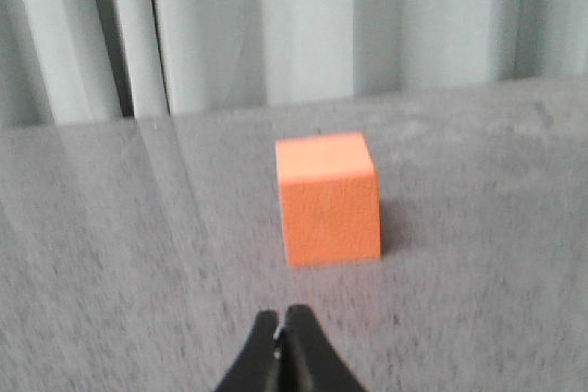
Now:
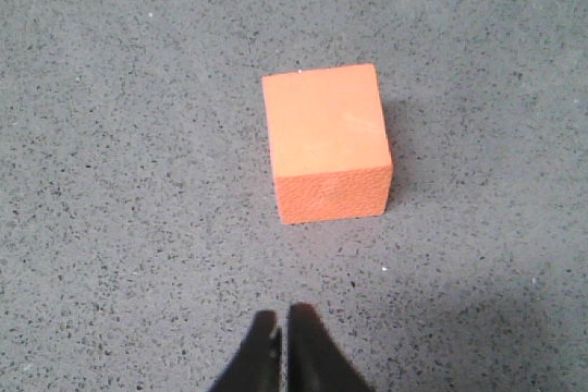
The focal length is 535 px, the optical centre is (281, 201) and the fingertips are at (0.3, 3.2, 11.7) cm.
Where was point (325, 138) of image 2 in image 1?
[322, 165]
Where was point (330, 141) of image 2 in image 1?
[326, 167]
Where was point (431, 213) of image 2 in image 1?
[425, 256]
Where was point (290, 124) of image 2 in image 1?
[294, 161]
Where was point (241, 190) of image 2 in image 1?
[253, 248]
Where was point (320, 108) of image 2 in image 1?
[319, 153]
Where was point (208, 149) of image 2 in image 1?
[228, 227]
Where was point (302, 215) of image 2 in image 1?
[305, 250]
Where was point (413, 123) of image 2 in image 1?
[405, 211]
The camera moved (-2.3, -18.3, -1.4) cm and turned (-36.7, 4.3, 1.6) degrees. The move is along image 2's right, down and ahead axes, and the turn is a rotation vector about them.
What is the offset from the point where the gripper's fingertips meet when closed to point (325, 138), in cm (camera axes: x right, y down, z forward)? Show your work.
Match in image 1: (322, 165)
Lens distortion: small
Without the rotation = (322, 165) rotated by (36.7, -4.3, -1.6) degrees = (279, -257)
Shift in y = -257 − 138 = -395 px
Pixels from centre = -257 − 201 = -458 px
Depth = (focal length × move down − pixels from centre × move ahead) / shift = (535 × (-18.3) − (-458) × (-1.4)) / (-395) = (-9790.5 − 641.2) / (-395) = -10431.7 / (-395) = 26.4 cm
Right of the camera = (x − centre x) × depth / focal length = (325 − 281) × 26.4 / 535 = 2.2 cm
Down from the camera = (y − centre y) × depth / focal length = (138 − 201) × 26.4 / 535 = -3.1 cm
Offset = (right, down, depth) − fingertips = (2.2, -3.1, 26.4) − (0.3, 3.2, 11.7) = (1.9, -6.3, 14.7) cm
Would the fingertips close on that exact spot? no
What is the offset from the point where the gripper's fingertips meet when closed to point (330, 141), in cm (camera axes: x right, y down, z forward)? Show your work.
Match in image 1: (326, 167)
Lens distortion: small
Without the rotation = (326, 167) rotated by (36.7, -4.3, -1.6) degrees = (285, -254)
Shift in y = -254 − 141 = -395 px
Pixels from centre = -254 − 201 = -455 px
Depth = (focal length × move down − pixels from centre × move ahead) / shift = (535 × (-18.3) − (-455) × (-1.4)) / (-395) = (-9790.5 − 637) / (-395) = -10427.5 / (-395) = 26.4 cm
Right of the camera = (x − centre x) × depth / focal length = (330 − 281) × 26.4 / 535 = 2.4 cm
Down from the camera = (y − centre y) × depth / focal length = (141 − 201) × 26.4 / 535 = -3.0 cm
Offset = (right, down, depth) − fingertips = (2.4, -3.0, 26.4) − (0.3, 3.2, 11.7) = (2.1, -6.2, 14.7) cm
Would the fingertips close on that exact spot? no
